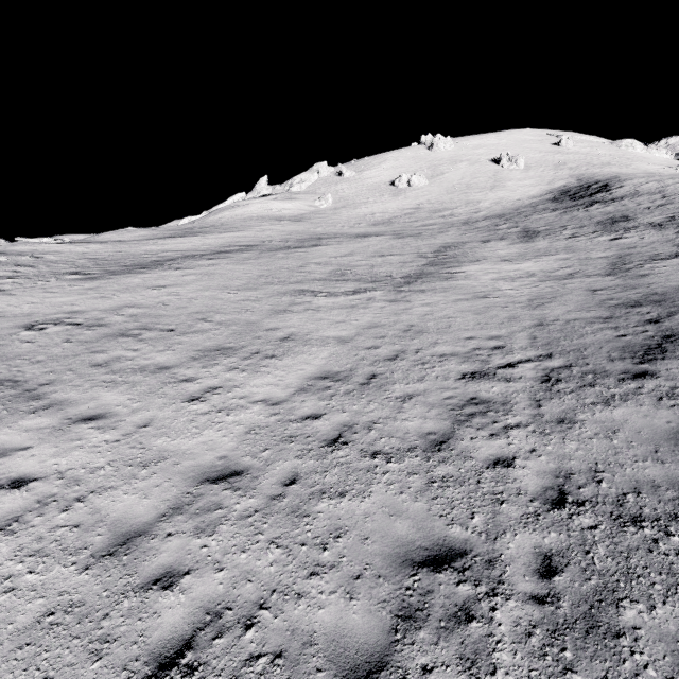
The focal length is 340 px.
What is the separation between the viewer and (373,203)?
68.1 metres

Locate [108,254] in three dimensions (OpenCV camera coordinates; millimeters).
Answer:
(-21070, -7798, 31000)

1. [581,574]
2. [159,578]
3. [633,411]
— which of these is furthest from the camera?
[633,411]

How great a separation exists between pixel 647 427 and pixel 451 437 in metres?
3.84

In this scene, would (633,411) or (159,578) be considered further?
(633,411)

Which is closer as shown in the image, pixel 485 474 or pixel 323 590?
pixel 323 590

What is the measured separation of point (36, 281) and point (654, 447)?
94.2 feet

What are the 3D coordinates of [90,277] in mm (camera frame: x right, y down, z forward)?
(-15687, -3913, 21406)

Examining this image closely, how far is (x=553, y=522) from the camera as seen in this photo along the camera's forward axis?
5168 mm

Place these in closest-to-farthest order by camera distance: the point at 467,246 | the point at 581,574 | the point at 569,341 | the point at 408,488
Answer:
1. the point at 581,574
2. the point at 408,488
3. the point at 569,341
4. the point at 467,246

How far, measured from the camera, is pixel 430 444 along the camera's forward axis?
6.99 meters

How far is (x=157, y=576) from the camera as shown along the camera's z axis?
488 cm

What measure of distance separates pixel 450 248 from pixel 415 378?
2093 cm

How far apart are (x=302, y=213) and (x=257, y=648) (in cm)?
6414

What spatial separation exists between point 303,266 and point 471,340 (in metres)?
14.2

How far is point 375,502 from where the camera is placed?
577cm

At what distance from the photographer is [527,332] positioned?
38.3 feet

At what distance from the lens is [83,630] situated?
4.31 m

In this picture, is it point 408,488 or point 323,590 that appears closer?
point 323,590

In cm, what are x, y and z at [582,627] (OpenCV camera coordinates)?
(281, 332, 391)

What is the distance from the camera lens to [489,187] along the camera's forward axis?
68.4 m

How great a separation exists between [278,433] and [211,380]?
3316 mm

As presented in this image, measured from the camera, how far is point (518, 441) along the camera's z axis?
22.5 feet
